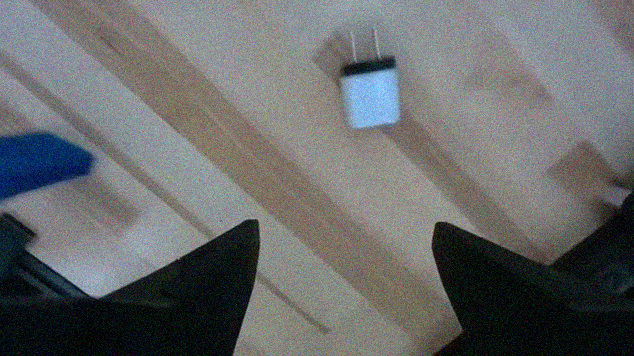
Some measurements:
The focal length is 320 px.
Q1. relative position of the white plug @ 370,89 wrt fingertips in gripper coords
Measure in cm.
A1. 1.7 cm to the right, 4.1 cm up, 7.9 cm forward.

